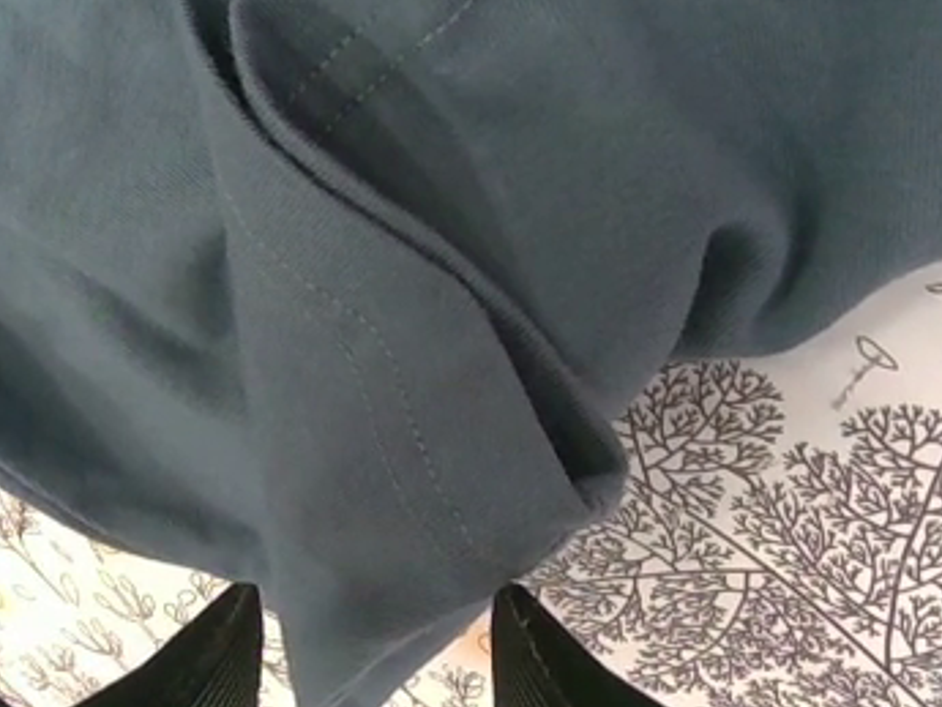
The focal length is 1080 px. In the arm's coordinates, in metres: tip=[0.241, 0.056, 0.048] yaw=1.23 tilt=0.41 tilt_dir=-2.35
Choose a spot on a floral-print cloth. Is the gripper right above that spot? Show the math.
Floral-print cloth: pixel (932, 550)
Going straight down, the gripper lands at: (379, 591)
Offset right in the image ≈ 0.072 m
Offset up in the image ≈ 0.001 m
Image right, in the arm's axes = (cos(yaw), sin(yaw)) = (cos(1.23), sin(1.23)) = (0.334, 0.942)
Image up, in the arm's axes = (-sin(yaw), cos(yaw)) = (-0.942, 0.334)
Move = offset right × image right + offset up × image up = 0.072 × (0.334, 0.942) + 0.001 × (-0.942, 0.334) = (0.023, 0.068) m
New position = tip + move = (0.241, 0.056) + (0.023, 0.068) = (0.264, 0.124) m
Distance to move = √(0.023² + 0.068²) = 0.072 m
Lined up (within 0.02 m)? 0.072 ≥ 0.02, so no
